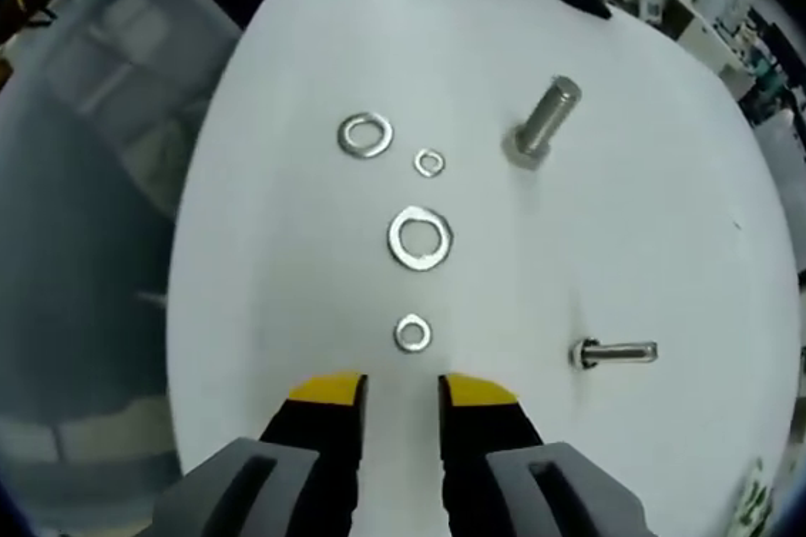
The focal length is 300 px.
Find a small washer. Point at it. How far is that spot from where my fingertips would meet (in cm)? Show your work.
Where the fingertips would meet: pixel (399, 382), depth: about 12.5 cm
Small washer: pixel (366, 117), depth: about 18.6 cm
Forward = object depth - fingertip depth = 18.6 - 12.5 = 6.1 cm
Right of the fingertips: about -2.0 cm
Down from the fingertips: about -14.5 cm
Straight-line distance = sqrt(forward^2 + right^2 + down^2) = sqrt(6.1^2 + (-2.0)^2 + (-14.5)^2) = 15.9 cm
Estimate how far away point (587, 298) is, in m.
0.155
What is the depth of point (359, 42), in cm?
21.5
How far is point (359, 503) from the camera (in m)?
0.116
